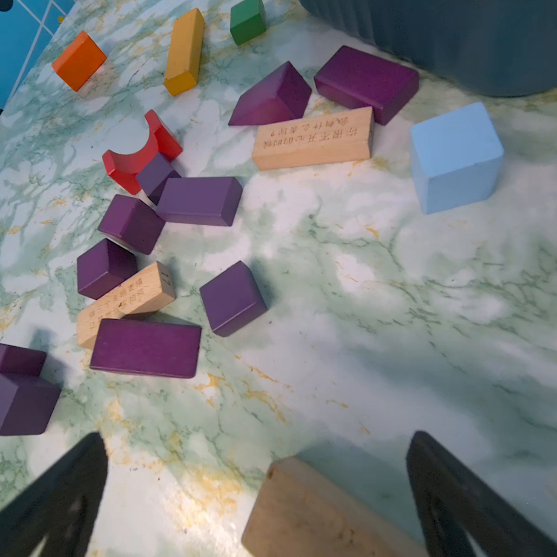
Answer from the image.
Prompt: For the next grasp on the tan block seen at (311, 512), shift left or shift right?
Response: Hmm, right.

